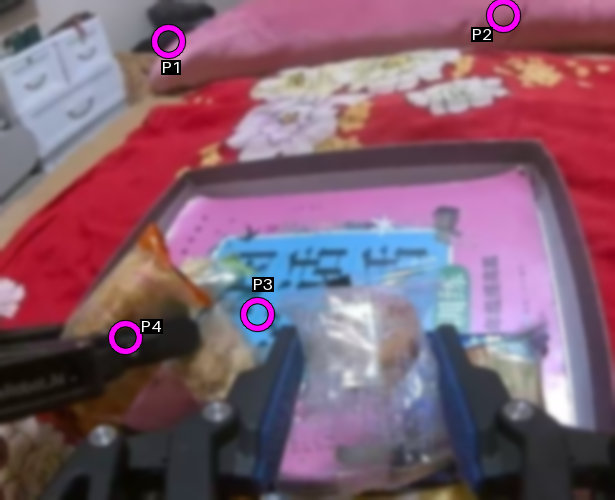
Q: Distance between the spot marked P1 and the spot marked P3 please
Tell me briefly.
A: approx 2152 millimetres
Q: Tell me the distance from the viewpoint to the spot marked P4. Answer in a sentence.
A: It's roughly 149 millimetres from the lens.
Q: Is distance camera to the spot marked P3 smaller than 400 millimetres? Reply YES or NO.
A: YES
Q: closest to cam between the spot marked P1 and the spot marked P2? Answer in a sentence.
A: I'd say the spot marked P2.
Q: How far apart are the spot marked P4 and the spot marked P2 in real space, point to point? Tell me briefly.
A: roughly 630 millimetres
